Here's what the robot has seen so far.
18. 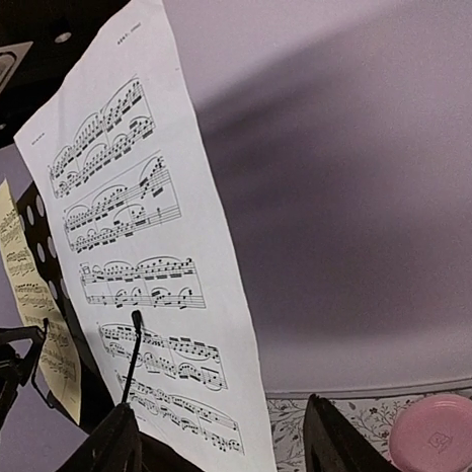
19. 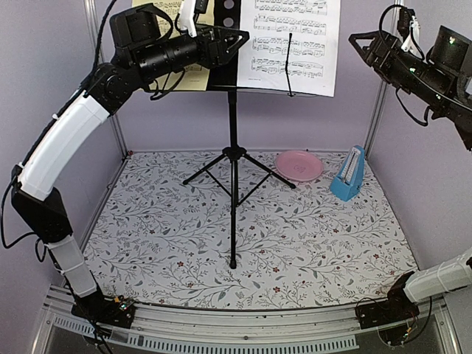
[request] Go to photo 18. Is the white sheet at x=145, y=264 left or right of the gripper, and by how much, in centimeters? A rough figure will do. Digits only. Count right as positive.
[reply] -4
